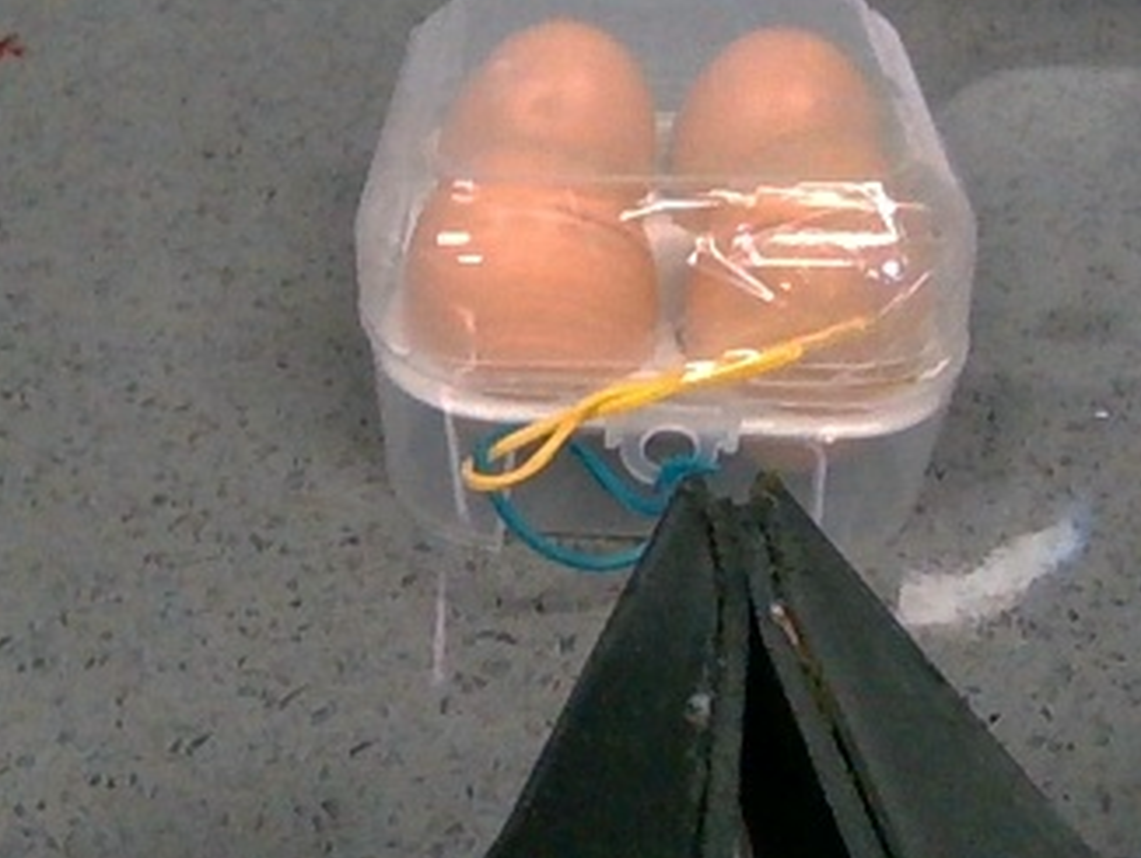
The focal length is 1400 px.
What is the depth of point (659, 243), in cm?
22.6
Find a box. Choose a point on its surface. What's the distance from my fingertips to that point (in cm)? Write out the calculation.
Where the fingertips would meet: at (704, 526), depth ~ 10.2 cm
Box: at (635, 176), depth ~ 24.2 cm
Ahead = object depth - fingertip depth = 24.2 - 10.2 = 14.0 cm
Right of the fingertips ~ 0.0 cm
Down from the fingertips ~ -3.1 cm
Total distance = sqrt(ahead**2 + right**2 + down**2) = sqrt(14.0**2 + 0.0**2 + (-3.1)**2) = 14.3 cm
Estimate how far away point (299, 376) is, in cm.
27.5
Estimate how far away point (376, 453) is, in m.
0.258
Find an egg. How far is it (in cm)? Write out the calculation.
Location: (558, 89)
Edge pixels: (460, 91), (652, 102)
Apparent size = sqrt((652 - 460)**2 + (102 - 91)**2) = 192 px
Real size ~ 3.7 cm
Depth = focal length * real size / apparent size = 1400 * 3.7 / 192 = 27.0 cm
